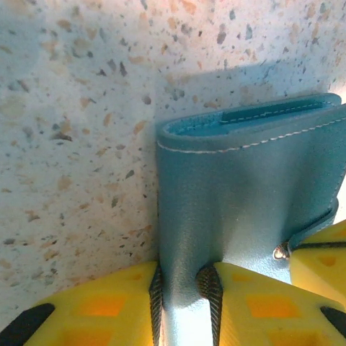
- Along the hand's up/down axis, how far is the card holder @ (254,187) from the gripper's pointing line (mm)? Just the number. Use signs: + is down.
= -34
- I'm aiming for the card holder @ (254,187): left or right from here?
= right
